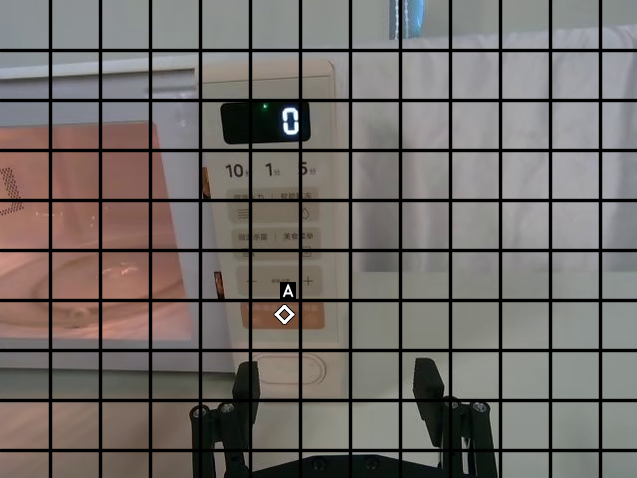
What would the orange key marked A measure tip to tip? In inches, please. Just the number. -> 2.3
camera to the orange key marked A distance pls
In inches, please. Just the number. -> 10.8
